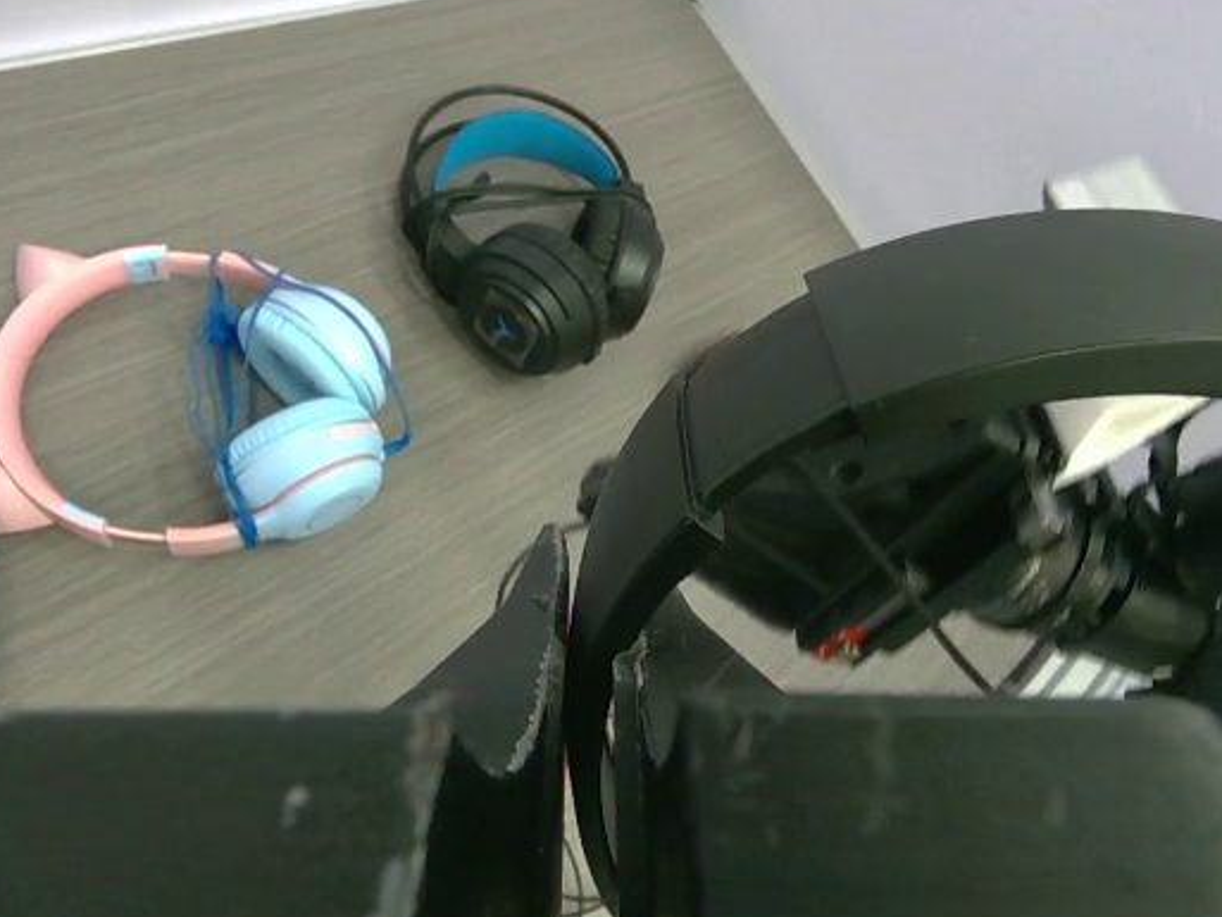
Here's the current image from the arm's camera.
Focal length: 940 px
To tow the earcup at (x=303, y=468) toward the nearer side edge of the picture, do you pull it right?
No.

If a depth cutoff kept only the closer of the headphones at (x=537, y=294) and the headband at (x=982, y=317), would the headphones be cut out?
Yes.

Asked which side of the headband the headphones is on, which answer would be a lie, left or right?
Right.

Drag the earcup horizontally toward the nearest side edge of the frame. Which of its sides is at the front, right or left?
Left.

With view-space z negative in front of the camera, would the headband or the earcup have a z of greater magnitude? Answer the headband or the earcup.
The earcup.

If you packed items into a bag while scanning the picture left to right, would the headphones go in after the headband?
No.

